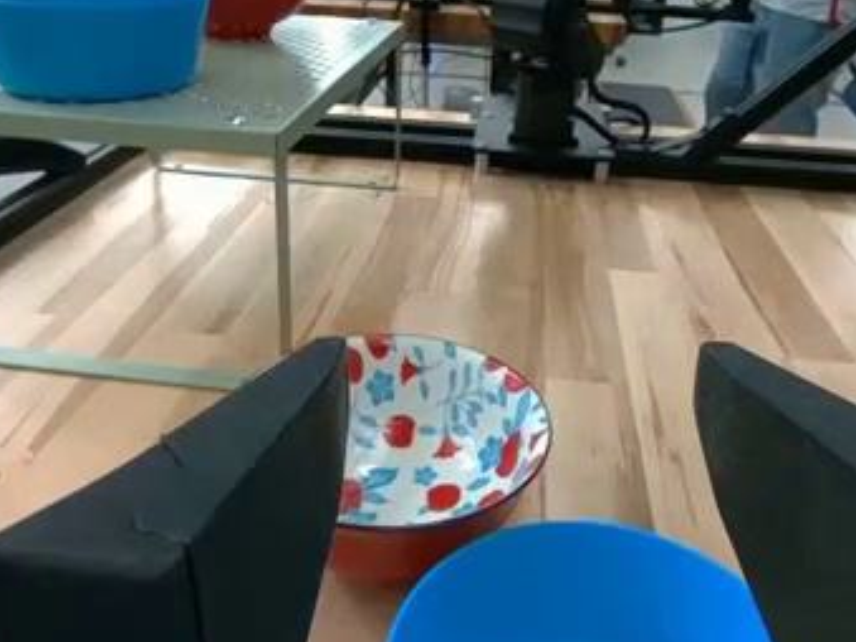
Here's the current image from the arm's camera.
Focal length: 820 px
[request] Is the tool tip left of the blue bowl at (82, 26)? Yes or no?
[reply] no
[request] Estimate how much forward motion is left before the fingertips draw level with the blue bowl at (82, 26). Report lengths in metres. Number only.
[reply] 0.269
